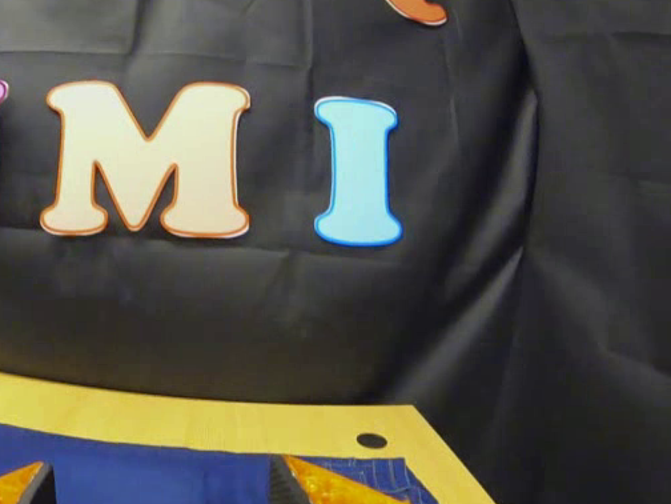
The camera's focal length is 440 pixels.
Distance, the point at (x=498, y=175) to the table near (x=133, y=407), in millimetres? Digits only.
Answer: 957
Camera distance of the table near (x=133, y=407), in millimetres? Digits only.
Answer: 598
Which of these is closer to the viewer: the point at (x=498, y=175) or the point at (x=85, y=216)?
Answer: point at (x=85, y=216)
Tell me the distance from the viewpoint to the point at (x=133, y=482). I need it in millimetres. Digits only.
Answer: 396
Distance, the point at (x=385, y=184) to the point at (x=437, y=0), in millimetres? Digits only.
Answer: 630
Judging from the image, how far is the point at (x=63, y=314) from the point at (x=133, y=482), in millimetres? Digits only.
Answer: 409
I want to know how far the point at (x=385, y=184) is from the camera. I need it in millimetres. Digits only.
Answer: 865
